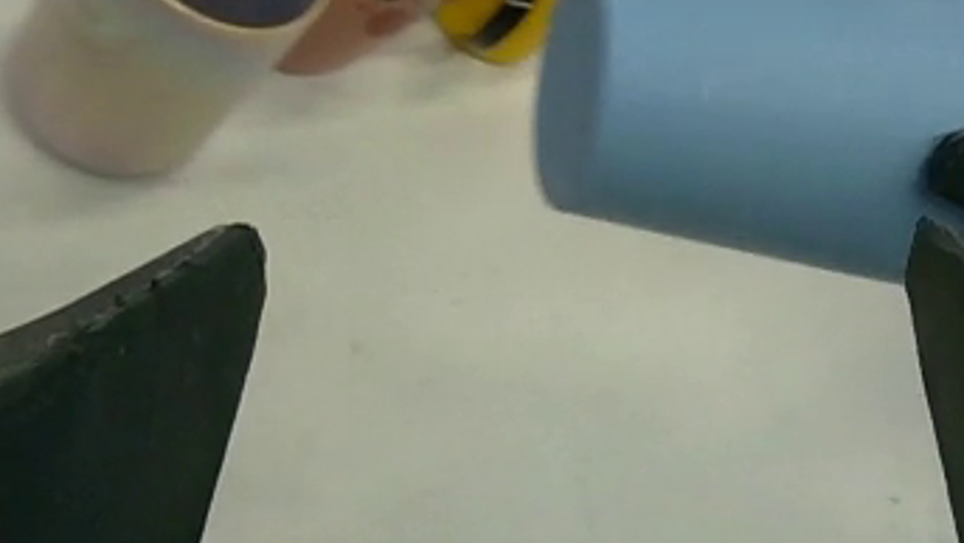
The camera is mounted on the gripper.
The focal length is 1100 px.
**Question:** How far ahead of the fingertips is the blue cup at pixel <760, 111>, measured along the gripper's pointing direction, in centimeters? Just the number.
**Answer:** 8.3

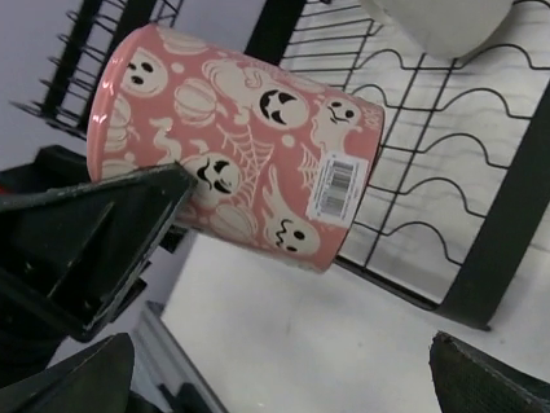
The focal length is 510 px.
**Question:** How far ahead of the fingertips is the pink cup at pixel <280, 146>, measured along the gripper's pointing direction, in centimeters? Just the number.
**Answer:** 8.9

